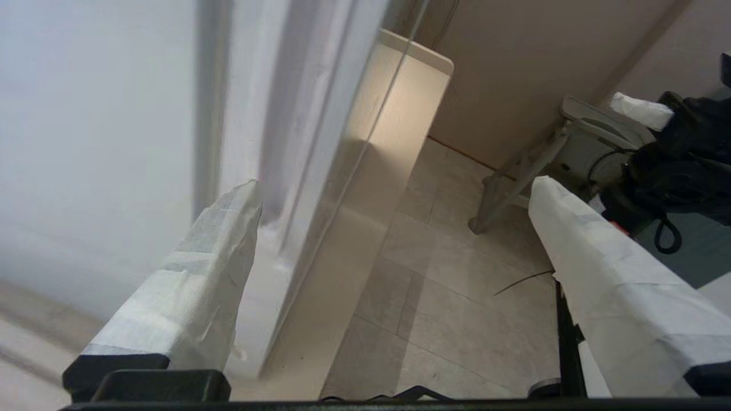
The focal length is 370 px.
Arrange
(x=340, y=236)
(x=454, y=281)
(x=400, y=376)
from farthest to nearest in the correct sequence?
(x=454, y=281) > (x=400, y=376) > (x=340, y=236)

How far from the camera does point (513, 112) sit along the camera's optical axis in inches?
80.01

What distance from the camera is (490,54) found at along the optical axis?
188.3cm

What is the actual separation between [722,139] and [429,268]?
1261 millimetres

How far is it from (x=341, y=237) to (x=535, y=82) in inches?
72.87

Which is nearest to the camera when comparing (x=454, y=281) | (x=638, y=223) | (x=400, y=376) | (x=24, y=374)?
(x=24, y=374)

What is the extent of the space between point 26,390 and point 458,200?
2024 millimetres

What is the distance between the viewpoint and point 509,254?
1.963m

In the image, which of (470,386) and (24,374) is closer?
(24,374)

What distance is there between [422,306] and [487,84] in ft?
4.069

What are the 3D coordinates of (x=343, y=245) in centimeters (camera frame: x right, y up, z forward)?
(-2.3, -3.8, 41.2)

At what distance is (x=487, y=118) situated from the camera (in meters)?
2.111

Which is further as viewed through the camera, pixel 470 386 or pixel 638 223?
pixel 470 386

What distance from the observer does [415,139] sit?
627 mm

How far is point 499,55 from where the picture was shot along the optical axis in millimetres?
1874

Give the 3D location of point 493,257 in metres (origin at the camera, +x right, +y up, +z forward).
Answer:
(0.657, -0.242, 1.897)

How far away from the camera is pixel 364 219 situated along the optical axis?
45.2 cm

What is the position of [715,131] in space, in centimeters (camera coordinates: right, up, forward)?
(45.4, 10.3, 47.5)

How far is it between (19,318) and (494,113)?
2.153 metres

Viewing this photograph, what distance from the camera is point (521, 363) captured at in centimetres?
153.7

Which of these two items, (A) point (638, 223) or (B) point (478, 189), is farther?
(B) point (478, 189)

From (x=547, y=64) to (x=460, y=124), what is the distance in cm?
54.5

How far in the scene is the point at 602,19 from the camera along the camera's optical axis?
5.316 ft
